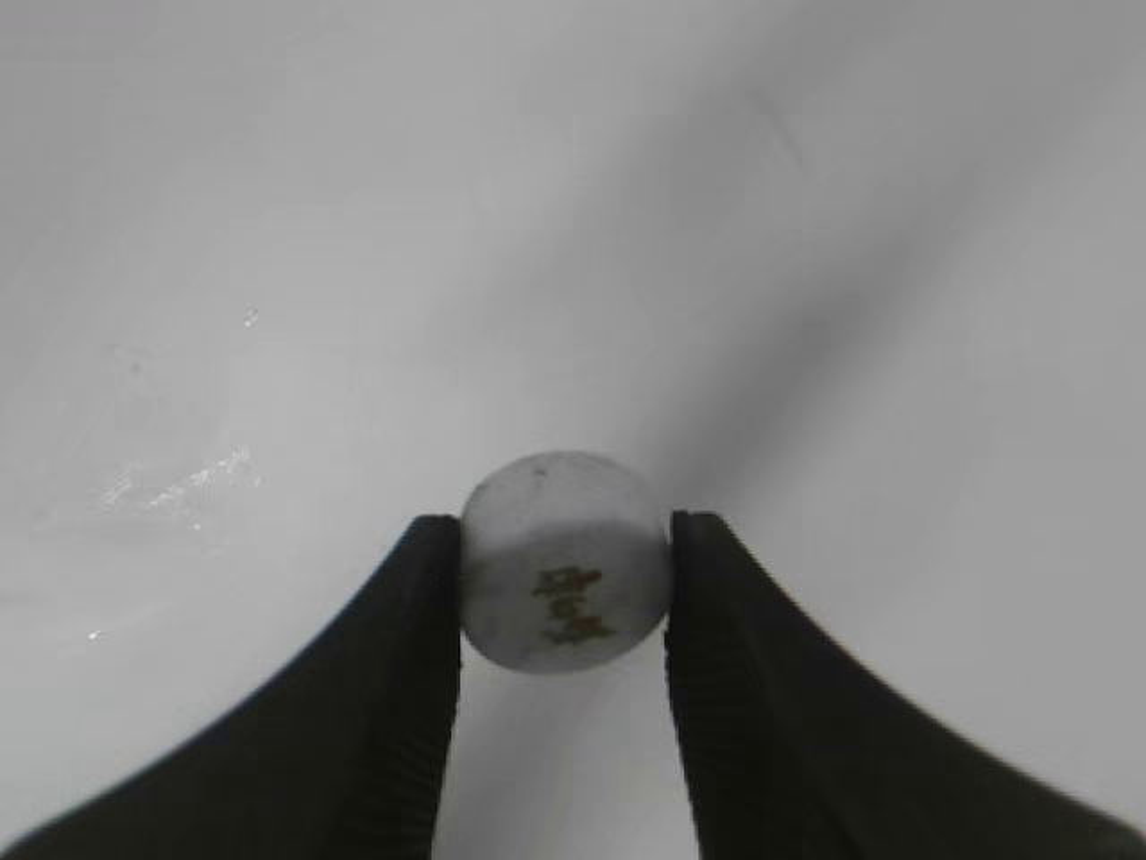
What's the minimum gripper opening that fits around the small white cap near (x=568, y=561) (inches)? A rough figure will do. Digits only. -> 1
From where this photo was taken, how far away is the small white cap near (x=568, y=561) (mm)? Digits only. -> 103
